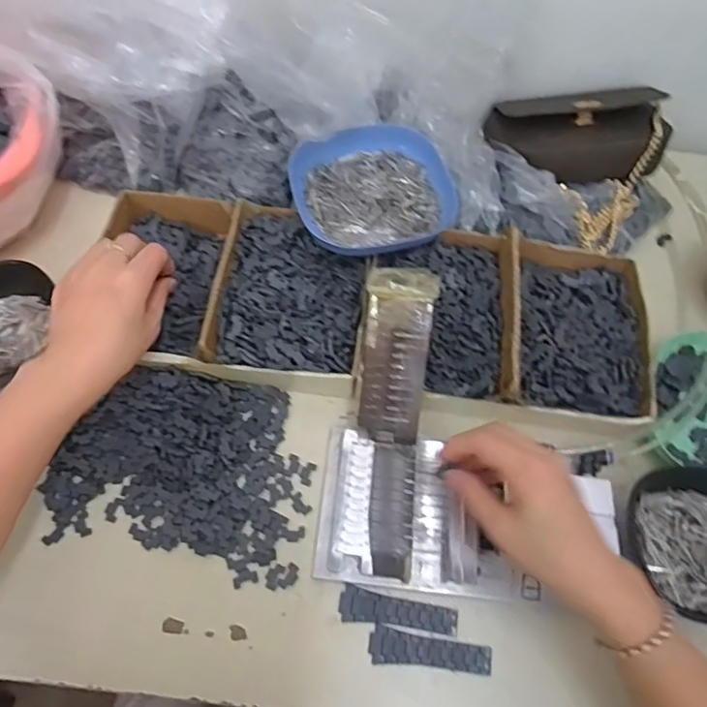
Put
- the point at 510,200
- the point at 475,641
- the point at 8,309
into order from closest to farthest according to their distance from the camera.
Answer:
the point at 475,641, the point at 8,309, the point at 510,200

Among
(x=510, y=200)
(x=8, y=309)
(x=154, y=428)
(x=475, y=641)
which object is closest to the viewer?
(x=475, y=641)

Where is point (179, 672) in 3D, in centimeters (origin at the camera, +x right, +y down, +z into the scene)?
(-12.0, 22.0, 37.1)

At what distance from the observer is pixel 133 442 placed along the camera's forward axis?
428mm

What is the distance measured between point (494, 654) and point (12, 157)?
52.6cm

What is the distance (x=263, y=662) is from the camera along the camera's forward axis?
377 millimetres

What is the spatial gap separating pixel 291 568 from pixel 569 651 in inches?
7.99

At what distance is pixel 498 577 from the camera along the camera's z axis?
1.320 ft

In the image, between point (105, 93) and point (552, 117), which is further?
point (552, 117)

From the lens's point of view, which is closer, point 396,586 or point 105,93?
point 396,586

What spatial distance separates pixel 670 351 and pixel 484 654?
12.24 inches

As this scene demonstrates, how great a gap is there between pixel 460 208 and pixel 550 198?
8.7cm

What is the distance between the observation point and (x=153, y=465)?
0.420 meters

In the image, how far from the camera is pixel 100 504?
0.416 meters

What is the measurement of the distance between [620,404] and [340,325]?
0.240 meters

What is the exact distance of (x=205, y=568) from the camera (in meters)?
0.400

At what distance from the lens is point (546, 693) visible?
14.42 inches

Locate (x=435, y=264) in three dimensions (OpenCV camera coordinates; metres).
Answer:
(0.076, -0.082, 0.500)

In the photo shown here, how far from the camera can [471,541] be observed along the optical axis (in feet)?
1.288

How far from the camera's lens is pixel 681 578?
0.387m

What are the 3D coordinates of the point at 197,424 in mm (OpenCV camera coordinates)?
(-125, 57, 431)

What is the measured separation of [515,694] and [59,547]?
0.345m

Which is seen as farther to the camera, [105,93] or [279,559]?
[105,93]
